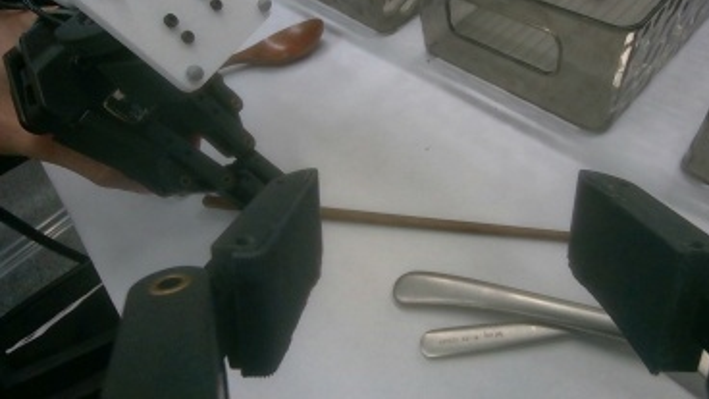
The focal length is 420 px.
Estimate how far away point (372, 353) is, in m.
0.199
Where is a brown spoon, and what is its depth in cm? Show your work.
Position in the image: (289, 45)
Opposite edges: (238, 65), (322, 31)
Apparent span = √((322 - 238)² + (65 - 31)²) = 91 px
Actual span ≈ 7.8 cm
Depth = focal length · actual span / apparent span = 420 · 7.8 / 91 = 36.0 cm
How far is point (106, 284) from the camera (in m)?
0.248
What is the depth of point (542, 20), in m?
0.222
